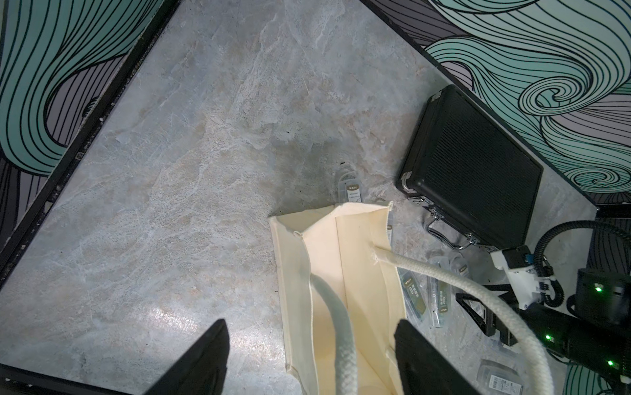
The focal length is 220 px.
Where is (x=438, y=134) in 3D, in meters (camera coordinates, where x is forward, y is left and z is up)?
(0.410, -0.235, 0.116)

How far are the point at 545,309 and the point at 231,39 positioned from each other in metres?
0.652

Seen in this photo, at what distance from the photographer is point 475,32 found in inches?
17.67

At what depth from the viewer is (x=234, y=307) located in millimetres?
344

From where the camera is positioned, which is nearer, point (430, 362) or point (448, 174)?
point (430, 362)

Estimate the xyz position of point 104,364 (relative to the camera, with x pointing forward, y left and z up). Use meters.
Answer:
(0.292, 0.276, -0.203)

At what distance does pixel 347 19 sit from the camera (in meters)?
0.436

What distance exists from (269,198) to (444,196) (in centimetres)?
31.5

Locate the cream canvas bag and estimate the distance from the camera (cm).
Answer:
[341,273], 38.3 cm

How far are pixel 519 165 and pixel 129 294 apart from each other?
2.422ft

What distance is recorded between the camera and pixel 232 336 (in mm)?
341

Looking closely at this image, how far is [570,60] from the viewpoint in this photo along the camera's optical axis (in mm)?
427

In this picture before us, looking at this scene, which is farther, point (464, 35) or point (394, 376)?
point (464, 35)

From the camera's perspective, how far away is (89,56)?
305 mm

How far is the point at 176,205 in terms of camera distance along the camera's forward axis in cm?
32.9

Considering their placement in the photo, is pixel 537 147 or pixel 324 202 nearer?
pixel 324 202

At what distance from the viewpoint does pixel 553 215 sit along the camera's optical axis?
1.982 feet

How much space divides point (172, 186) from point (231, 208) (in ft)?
0.290

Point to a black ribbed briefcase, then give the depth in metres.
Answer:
(470, 164), 0.429 metres
